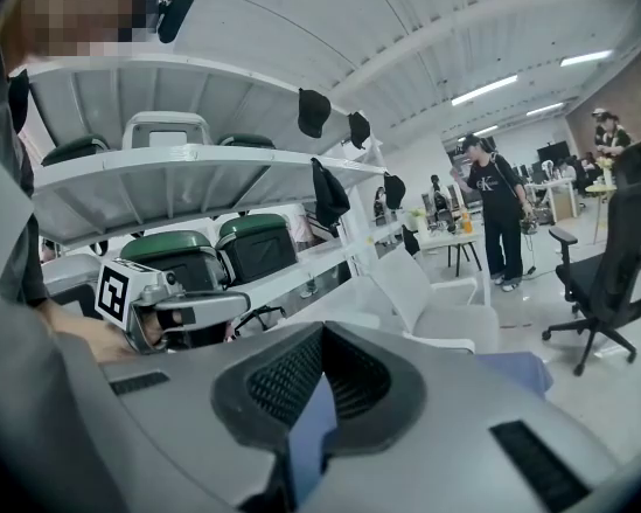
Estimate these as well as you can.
Prompt: Point column 430, row 303 — depth? (Unit: cm) Reply in plain English.
Response: Point column 430, row 303 sits about 104.4 centimeters away.

Prompt: What's the length of the vector from point column 279, row 265 to point column 332, row 313? (Unit: cm) Reply in plain English.
Response: roughly 55.8 centimeters

Prompt: Can you tell how far point column 434, row 172 is from the camera? (Unit: cm) Reply in plain English.
Response: About 371.7 centimeters from the camera.

Prompt: Which has the lower depth value, point column 419, row 150 or point column 228, row 147? Reply in plain English.
Response: That would be point column 228, row 147.

Prompt: Distance of point column 332, row 313 from the lens? (Unit: cm) Reply in plain English.
Response: Point column 332, row 313 sits about 108.2 centimeters away.

Prompt: Need depth of point column 251, row 182 from the camera. (Unit: cm) Reply in plain English.
Response: Roughly 73.3 centimeters.

Prompt: Tell me if point column 279, row 265 is beyond 30 centimeters from the camera. Yes or no?
Response: yes

